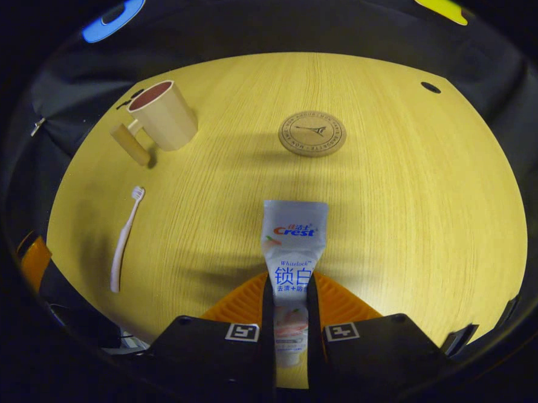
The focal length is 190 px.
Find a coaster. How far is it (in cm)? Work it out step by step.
Pixel: (312, 133)
Edges: (278, 133), (345, 133)
Apparent span = 345 - 278 = 67 px
True span: about 9.3 cm
Distance from the camera = focal length * true span / apparent span = 190 * 9.3 / 67 = 26.4 cm
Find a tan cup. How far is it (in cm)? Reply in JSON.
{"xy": [162, 113], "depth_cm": 20.2}
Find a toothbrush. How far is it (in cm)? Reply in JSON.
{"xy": [138, 192], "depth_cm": 22.6}
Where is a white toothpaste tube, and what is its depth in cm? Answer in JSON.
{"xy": [291, 260], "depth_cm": 12.5}
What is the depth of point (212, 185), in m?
0.23
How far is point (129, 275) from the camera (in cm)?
17.6
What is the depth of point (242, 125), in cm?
27.6
